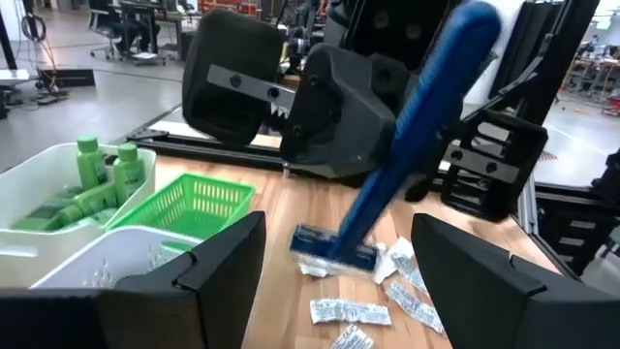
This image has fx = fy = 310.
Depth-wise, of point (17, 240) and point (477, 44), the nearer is point (477, 44).
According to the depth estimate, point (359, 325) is 32.4 cm from the camera.
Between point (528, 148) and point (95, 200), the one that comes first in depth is point (528, 148).
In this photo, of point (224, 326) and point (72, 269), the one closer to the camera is point (224, 326).
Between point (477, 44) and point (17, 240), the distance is 37.6 cm.
